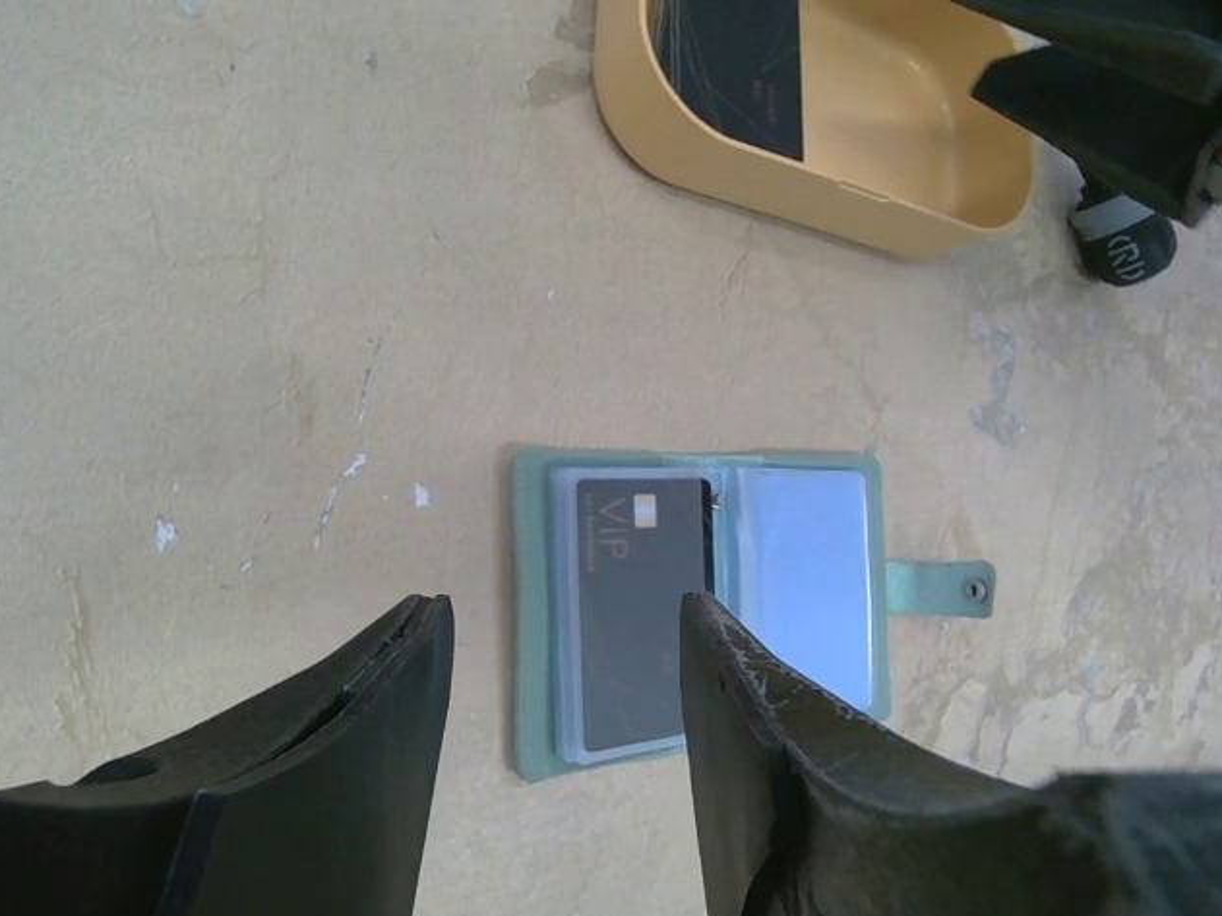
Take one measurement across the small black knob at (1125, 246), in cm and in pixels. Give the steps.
Real size ≈ 5.0 cm
Edges: (1069, 216), (1165, 267)
Size in pixels = √((1165 - 1069)² + (267 - 216)²) = 109 px
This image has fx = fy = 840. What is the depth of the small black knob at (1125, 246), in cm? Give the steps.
Depth = focal length × real size / size in pixels = 840 × 5.0 / 109 = 38.5 cm
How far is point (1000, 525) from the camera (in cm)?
37.8
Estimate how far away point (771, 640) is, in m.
0.300
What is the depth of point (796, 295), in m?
0.333
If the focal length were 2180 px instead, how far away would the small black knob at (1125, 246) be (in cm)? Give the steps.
Depth = focal length × real size / size in pixels = 2180 × 5.0 / 109 = 100.0 cm
